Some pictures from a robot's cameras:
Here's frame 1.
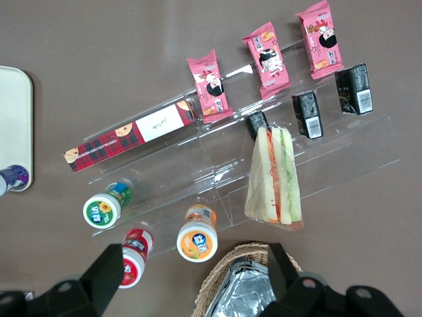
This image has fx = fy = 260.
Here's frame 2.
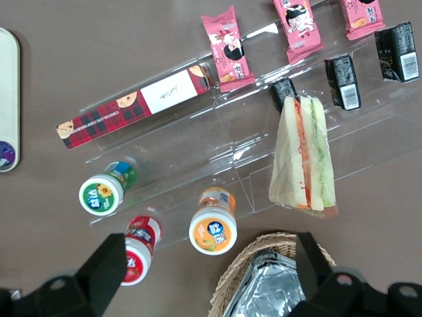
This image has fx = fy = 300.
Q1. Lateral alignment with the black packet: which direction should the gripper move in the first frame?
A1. right

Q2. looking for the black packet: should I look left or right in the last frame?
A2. right

